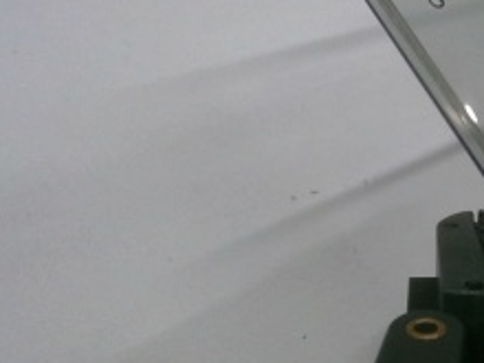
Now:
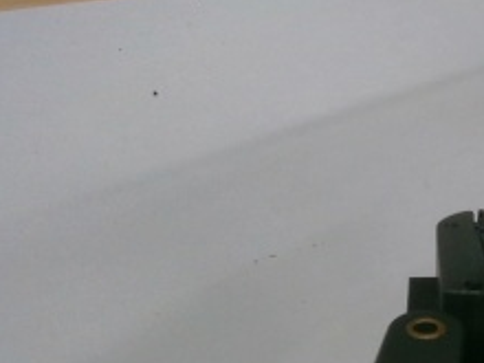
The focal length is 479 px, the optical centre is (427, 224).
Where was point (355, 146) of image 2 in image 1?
[409, 68]
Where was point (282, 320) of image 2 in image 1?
[330, 271]
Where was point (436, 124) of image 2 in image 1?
out of view
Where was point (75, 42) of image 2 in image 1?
out of view
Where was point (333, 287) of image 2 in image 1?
[391, 233]
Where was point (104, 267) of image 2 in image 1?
[102, 197]
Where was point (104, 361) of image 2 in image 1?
[102, 317]
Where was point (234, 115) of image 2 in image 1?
[262, 24]
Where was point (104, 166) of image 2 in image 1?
[103, 74]
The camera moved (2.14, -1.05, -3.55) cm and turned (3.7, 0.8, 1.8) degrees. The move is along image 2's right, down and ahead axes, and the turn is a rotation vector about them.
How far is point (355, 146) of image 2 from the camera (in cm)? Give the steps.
In image 1: (409, 68)
Lens distortion: small
Corrected for the turn = (409, 68) rotated by (-3.7, -0.8, -1.8) degrees = (398, 102)
Shift in y = 102 - 146 = -44 px
Pixels from centre = 102 - 224 = -122 px
Depth = (focal length * move down - pixels from centre * move ahead) / shift = (479 * (-1.05) - (-122) * (-3.55)) / (-44) = (-502.95 - 433.1) / (-44) = -936.05 / (-44) = 21.3 cm
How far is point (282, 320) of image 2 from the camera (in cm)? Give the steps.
In image 1: (330, 271)
Lens distortion: small
Corrected for the turn = (330, 271) rotated by (-3.7, -0.8, -1.8) degrees = (324, 306)
Shift in x = 324 - 282 = 42 px
Pixels from centre = 324 - 427 = -103 px
Depth = (focal length * move right - pixels from centre * move ahead) / shift = (479 * 2.14 - (-103) * (-3.55)) / 42 = (1025.06 - 365.65) / 42 = 659.41 / 42 = 15.7 cm
